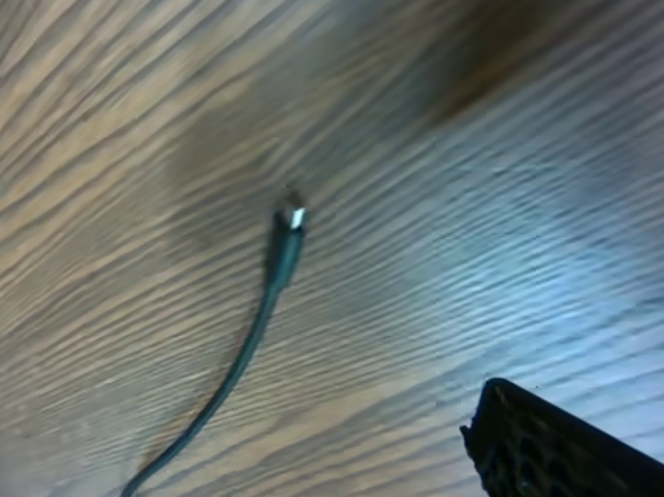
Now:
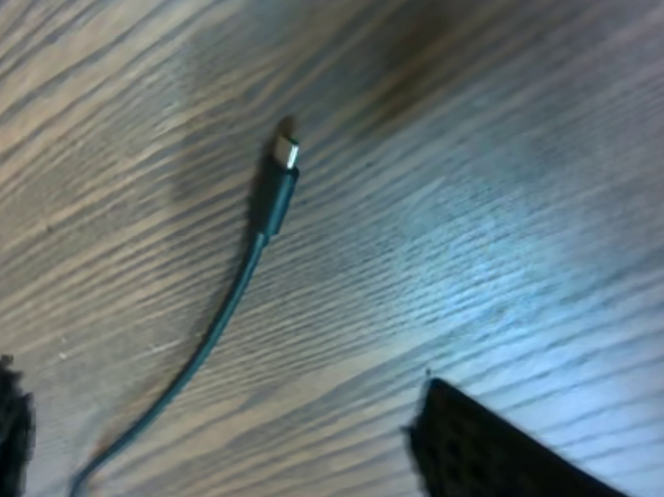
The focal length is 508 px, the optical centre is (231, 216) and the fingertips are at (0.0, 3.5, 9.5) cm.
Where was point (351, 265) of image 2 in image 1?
[366, 305]
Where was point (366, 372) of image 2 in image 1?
[388, 399]
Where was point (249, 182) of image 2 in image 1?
[263, 234]
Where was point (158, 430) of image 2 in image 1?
[197, 447]
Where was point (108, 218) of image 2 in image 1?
[141, 265]
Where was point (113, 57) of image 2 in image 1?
[137, 131]
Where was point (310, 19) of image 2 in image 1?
[306, 97]
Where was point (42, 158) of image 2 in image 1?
[83, 214]
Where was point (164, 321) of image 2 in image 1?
[196, 353]
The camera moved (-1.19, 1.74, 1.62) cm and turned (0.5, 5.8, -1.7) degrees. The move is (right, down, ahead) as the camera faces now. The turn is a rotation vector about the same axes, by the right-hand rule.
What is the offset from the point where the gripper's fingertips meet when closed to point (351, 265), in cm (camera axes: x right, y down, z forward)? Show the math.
In image 1: (366, 305)
Lens distortion: small
Without the rotation = (366, 305) rotated by (-0.5, -5.8, 1.7) degrees = (310, 311)
Parallax in y = 311 - 265 = 46 px
Pixels from centre = 311 - 216 = 95 px
Depth = (focal length × move down - pixels from centre × move ahead) / parallax = (508 × 1.74 - 95 × 1.62) / 46 = (883.92 - 153.9) / 46 = 730.02 / 46 = 15.9 cm
Right of the camera = (x - centre x) × depth / focal length = (351 - 231) × 15.9 / 508 = 3.8 cm
Down from the camera = (y - centre y) × depth / focal length = (265 - 216) × 15.9 / 508 = 1.5 cm
From the fingertips = (right, down, depth) - fingertips = (3.8, 1.5, 15.9) - (0.0, 3.5, 9.5) = (3.8, -2.0, 6.4) cm
Is that point where the fingertips would close? no
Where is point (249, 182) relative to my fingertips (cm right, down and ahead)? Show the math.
In image 1: (263, 234)
Lens distortion: small
Without the rotation = (263, 234) rotated by (-0.5, -5.8, 1.7) degrees = (211, 239)
Parallax in y = 239 - 182 = 57 px
Pixels from centre = 239 - 216 = 23 px
Depth = (focal length × move down - pixels from centre × move ahead) / parallax = (508 × 1.74 - 23 × 1.62) / 57 = (883.92 - 37.26) / 57 = 846.66 / 57 = 14.9 cm
Right of the camera = (x - centre x) × depth / focal length = (249 - 231) × 14.9 / 508 = 0.5 cm
Down from the camera = (y - centre y) × depth / focal length = (182 - 216) × 14.9 / 508 = -1.0 cm
From the fingertips = (right, down, depth) - fingertips = (0.5, -1.0, 14.9) - (0.0, 3.5, 9.5) = (0.5, -4.5, 5.4) cm
Is that point where the fingertips would close? no
